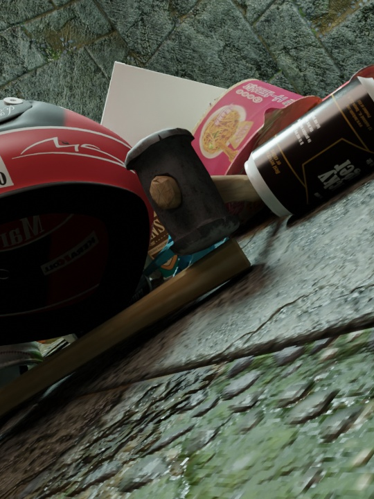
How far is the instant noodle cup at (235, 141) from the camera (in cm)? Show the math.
Endpoints: (312, 96), (242, 224)
True size: about 17.1 cm
Size in the image = sqrt((312 - 242)^2 + (224 - 96)^2) = 146 px
Focal length: about 640 px
Depth = focal length * true size / size in the image = 640 * 17.1 / 146 = 75.0 cm
